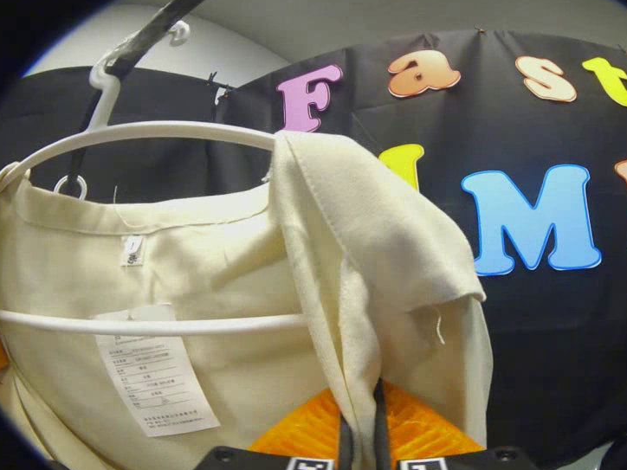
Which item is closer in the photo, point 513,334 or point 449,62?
point 513,334

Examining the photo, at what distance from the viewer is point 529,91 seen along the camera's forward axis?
50.1 cm

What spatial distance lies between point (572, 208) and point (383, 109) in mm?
602

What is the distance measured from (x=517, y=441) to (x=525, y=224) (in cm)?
73.2

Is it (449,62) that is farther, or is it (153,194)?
(153,194)

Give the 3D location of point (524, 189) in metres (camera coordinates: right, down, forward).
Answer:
(0.490, -0.144, 0.512)

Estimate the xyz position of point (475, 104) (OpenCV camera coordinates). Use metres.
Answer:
(0.413, -0.428, 0.583)

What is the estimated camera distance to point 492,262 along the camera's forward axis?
0.537 m

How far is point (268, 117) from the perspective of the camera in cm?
92.8

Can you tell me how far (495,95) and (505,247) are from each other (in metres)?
0.494

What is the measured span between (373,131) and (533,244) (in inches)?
21.36

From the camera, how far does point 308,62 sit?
885mm

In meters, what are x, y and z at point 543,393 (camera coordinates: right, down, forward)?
(0.578, 0.458, 0.409)

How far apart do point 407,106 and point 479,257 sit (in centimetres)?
51.7

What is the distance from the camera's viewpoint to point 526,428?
407 mm

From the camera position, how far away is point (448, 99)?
624 mm

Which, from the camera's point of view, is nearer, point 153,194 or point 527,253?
point 527,253

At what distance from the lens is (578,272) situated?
1.375 ft

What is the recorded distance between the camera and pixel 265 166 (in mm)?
902

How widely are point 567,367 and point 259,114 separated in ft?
4.426

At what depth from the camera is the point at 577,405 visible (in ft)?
1.118
